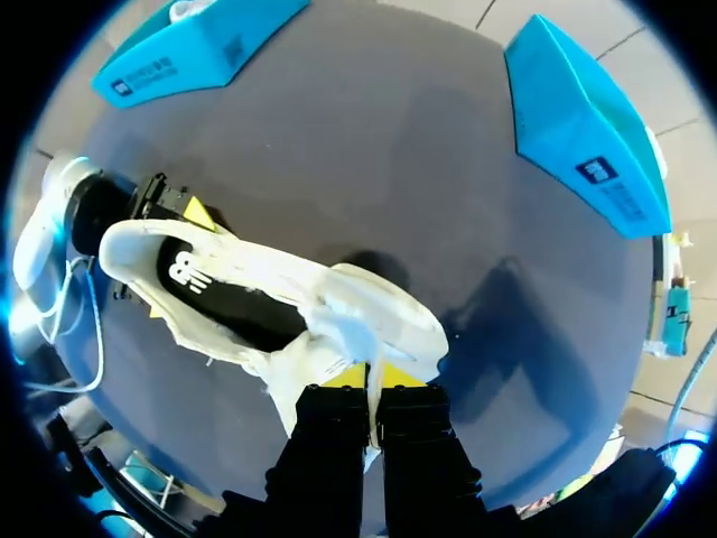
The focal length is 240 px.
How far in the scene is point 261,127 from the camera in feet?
0.675

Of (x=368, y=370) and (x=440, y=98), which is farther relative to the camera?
(x=440, y=98)

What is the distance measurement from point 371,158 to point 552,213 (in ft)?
0.828

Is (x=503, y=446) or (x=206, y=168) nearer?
(x=206, y=168)

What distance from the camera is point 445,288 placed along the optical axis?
0.227 meters

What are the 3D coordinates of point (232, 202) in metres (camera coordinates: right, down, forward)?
(-0.147, -0.076, 0.203)

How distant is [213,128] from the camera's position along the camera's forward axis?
0.197 meters

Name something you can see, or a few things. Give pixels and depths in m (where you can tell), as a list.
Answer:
- shoe (257, 297): 0.198 m
- white lace strand (371, 376)

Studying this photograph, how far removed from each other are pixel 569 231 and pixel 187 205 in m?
0.460

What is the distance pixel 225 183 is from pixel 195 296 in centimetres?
12.3

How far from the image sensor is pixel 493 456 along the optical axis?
0.773 feet

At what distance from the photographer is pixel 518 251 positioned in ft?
0.784

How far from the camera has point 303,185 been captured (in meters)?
0.212

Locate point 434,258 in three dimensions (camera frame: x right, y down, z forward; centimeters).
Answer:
(5.8, -1.7, 22.6)

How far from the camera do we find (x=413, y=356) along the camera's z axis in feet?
0.471

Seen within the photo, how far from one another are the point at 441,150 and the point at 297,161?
157mm

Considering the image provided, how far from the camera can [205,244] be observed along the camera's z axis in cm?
15.5

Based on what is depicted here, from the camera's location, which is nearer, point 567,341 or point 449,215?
point 449,215
